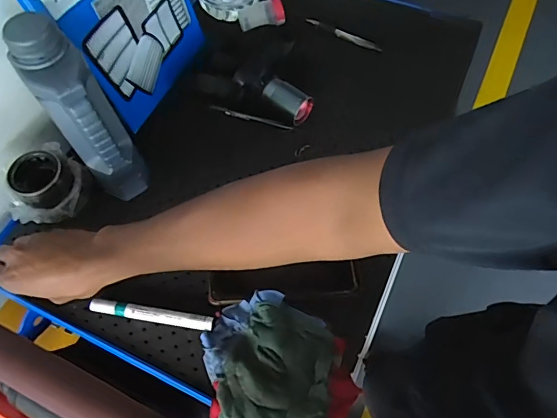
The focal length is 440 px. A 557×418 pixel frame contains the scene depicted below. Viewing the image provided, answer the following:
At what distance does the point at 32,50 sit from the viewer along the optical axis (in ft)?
1.36

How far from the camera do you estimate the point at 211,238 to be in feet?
1.24

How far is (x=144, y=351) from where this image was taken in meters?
0.49

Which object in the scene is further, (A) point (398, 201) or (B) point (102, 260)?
(B) point (102, 260)

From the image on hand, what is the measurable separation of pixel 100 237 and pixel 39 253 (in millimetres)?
73

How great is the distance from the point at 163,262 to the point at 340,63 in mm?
443

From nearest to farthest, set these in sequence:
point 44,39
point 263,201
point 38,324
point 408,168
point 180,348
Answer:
point 408,168 < point 263,201 < point 44,39 < point 180,348 < point 38,324

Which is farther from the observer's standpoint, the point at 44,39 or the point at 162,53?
the point at 162,53

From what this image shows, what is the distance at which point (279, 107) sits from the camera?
61.2 centimetres

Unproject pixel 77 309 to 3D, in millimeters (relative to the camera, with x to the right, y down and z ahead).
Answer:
(-234, 117, 507)

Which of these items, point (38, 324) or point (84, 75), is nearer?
point (84, 75)

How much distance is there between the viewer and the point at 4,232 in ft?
1.83

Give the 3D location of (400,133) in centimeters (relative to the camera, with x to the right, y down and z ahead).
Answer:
(18.4, -11.3, 65.8)

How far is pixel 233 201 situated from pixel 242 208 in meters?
0.01

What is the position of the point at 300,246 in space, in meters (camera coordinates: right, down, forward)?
(0.018, 0.031, 0.358)

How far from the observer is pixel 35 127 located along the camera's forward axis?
555 millimetres

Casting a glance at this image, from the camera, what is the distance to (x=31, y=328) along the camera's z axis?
0.55m

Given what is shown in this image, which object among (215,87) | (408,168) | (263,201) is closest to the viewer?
(408,168)

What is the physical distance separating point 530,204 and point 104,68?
1.631 ft

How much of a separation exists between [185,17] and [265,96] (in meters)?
0.17

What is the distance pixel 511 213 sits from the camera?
23.1 centimetres

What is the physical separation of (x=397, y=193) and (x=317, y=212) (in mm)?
76

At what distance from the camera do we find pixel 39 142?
0.56 meters
